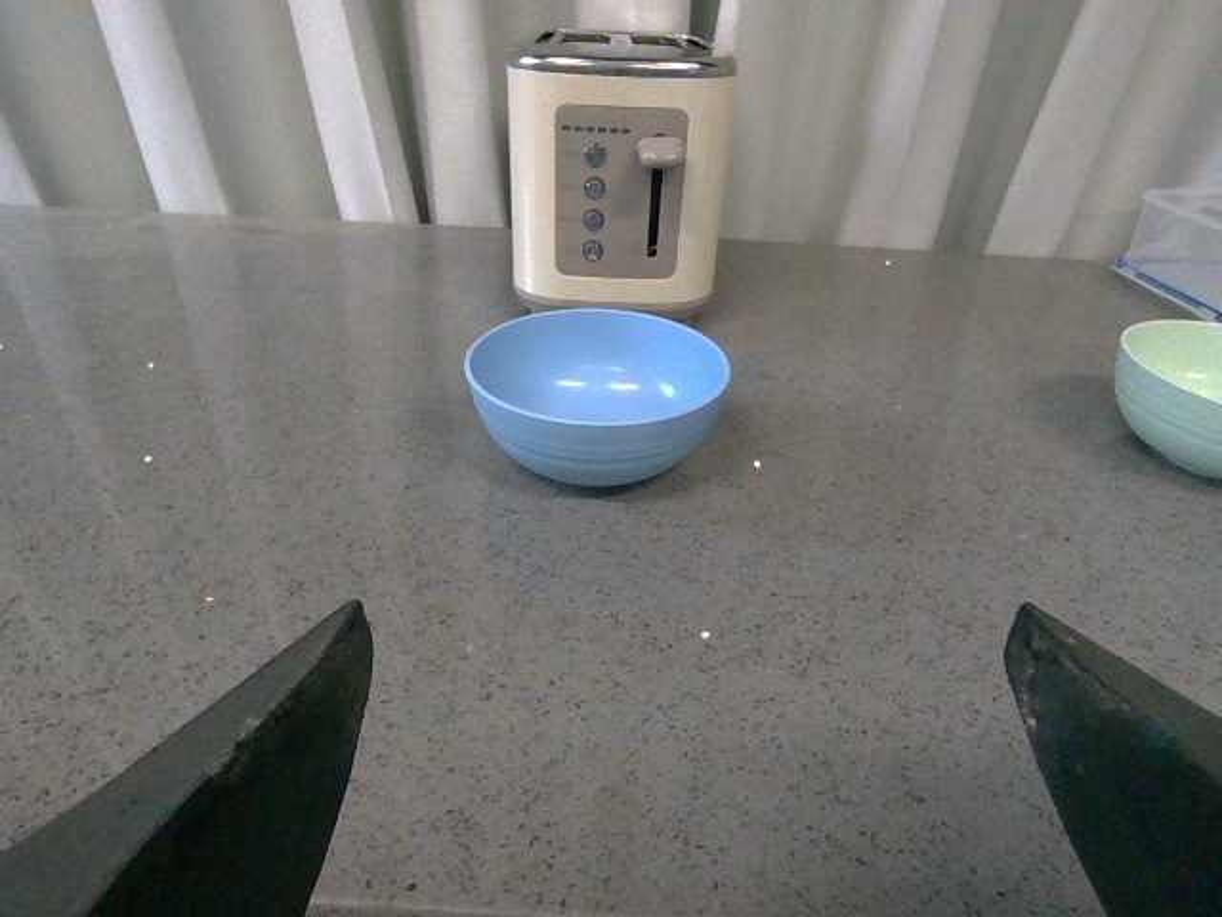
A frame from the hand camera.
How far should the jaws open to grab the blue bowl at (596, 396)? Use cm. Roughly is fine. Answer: 12 centimeters
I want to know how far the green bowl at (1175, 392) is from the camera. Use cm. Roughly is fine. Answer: 40 centimeters
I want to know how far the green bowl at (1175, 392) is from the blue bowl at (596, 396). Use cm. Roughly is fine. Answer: 31 centimeters
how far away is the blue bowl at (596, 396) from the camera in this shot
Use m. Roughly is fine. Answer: 0.46 meters
